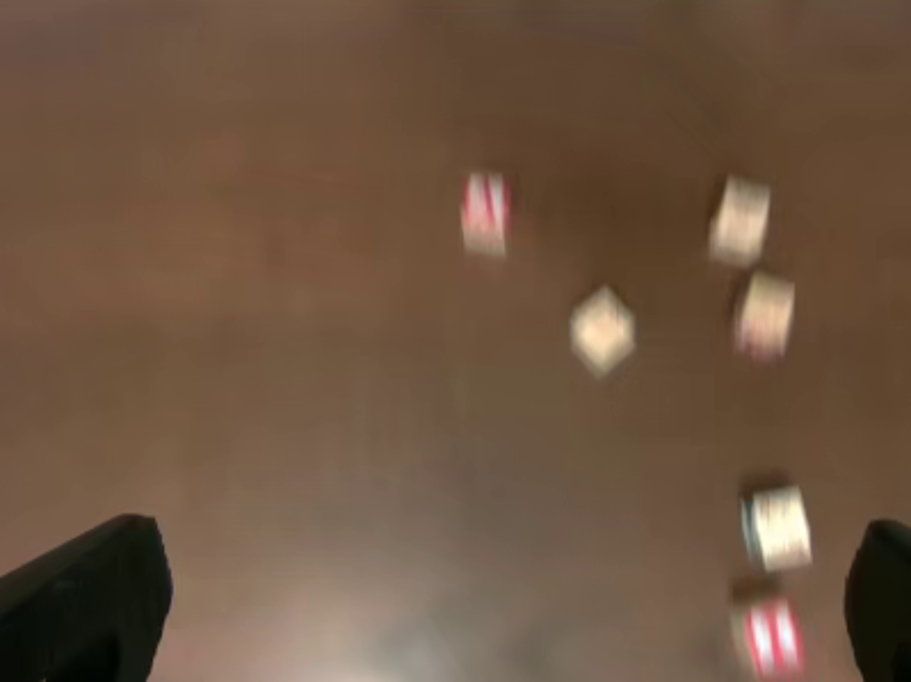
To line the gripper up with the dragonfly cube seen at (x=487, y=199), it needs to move 0.9cm to the left.
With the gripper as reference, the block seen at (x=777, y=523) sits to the right.
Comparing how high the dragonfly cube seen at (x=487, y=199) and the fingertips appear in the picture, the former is higher.
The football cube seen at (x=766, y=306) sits 44.8cm from the gripper's fingertips.
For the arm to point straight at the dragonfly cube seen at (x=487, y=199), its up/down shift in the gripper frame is 9.4cm down.
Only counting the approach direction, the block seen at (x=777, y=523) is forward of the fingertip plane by 27.3cm.
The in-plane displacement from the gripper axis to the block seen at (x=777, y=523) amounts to 16.9cm to the right and 25.2cm down.
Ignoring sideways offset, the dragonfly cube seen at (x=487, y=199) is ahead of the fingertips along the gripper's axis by 41.3cm.
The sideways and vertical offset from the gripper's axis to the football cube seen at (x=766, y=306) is 18.0cm to the right and 15.8cm down.
